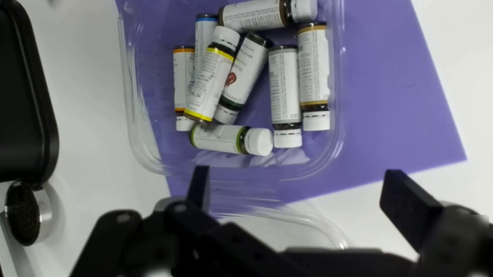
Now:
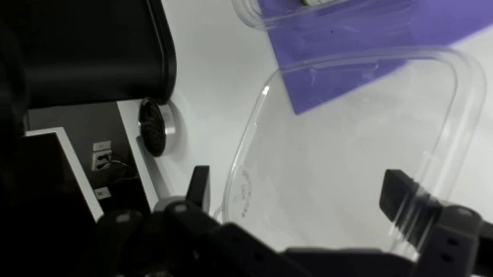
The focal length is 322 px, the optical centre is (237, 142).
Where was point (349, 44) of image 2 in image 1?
[228, 179]
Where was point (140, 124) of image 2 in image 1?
[7, 208]
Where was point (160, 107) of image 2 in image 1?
[35, 193]
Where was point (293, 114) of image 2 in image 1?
hidden
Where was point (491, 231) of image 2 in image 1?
on the gripper
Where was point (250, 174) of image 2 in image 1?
hidden
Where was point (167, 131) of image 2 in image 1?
[42, 218]
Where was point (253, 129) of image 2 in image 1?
hidden
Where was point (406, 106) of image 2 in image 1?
[269, 237]
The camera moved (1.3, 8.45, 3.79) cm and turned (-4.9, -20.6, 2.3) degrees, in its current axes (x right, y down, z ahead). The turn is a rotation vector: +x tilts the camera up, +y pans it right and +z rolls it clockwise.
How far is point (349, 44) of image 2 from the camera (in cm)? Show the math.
Same point in image 1: (228, 179)
Lens distortion: small
Corrected for the turn = (228, 179) rotated by (4.9, 20.6, -2.3) degrees = (349, 150)
Parallax in y = 150 - 44 = 106 px
Pixels from centre = 150 - 142 = 8 px
Depth = (focal length * move down - pixels from centre * move ahead) / parallax = (322 * 8.45 - 8 * 3.79) / 106 = (2720.9 - 30.32) / 106 = 2690.58 / 106 = 25.4 cm
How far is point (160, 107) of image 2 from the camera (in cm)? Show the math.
Same point in image 1: (35, 193)
Lens distortion: small
Corrected for the turn = (35, 193) rotated by (4.9, 20.6, -2.3) degrees = (174, 165)
Parallax in y = 165 - 107 = 58 px
Pixels from centre = 165 - 142 = 23 px
Depth = (focal length * move down - pixels from centre * move ahead) / parallax = (322 * 8.45 - 23 * 3.79) / 58 = (2720.9 - 87.17) / 58 = 2633.73 / 58 = 45.4 cm
